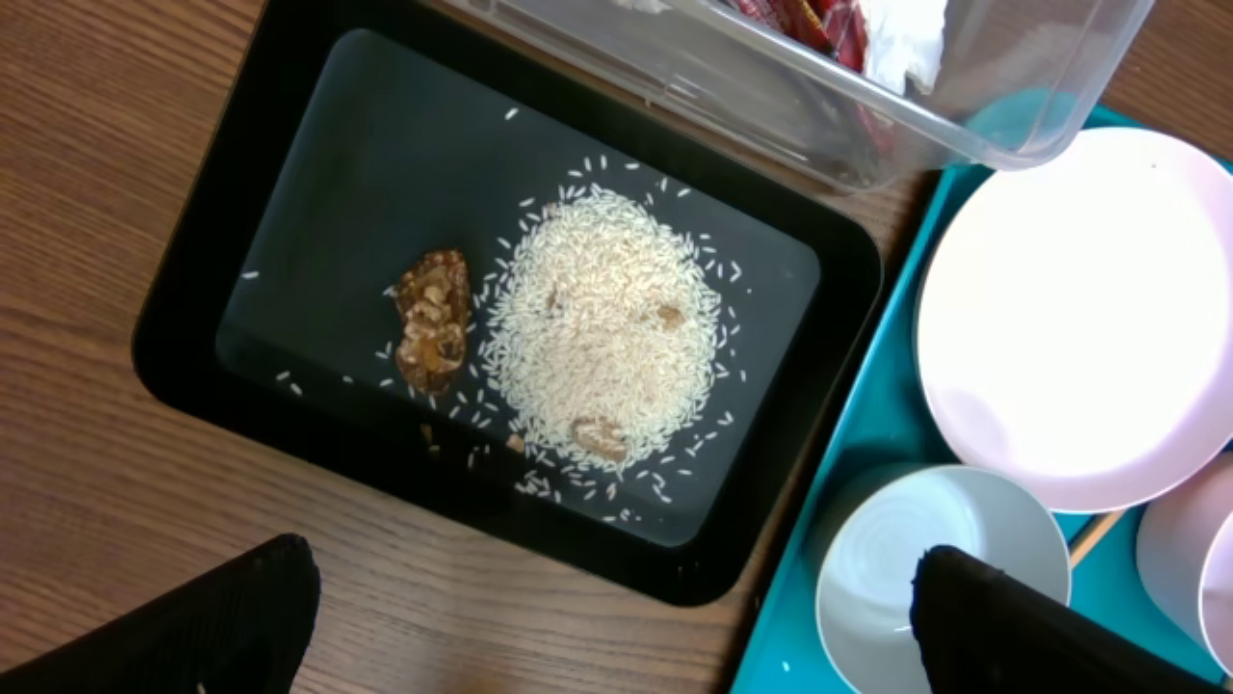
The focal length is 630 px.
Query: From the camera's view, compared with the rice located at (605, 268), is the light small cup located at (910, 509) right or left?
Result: right
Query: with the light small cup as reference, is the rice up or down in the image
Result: up
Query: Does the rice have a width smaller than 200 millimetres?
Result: yes
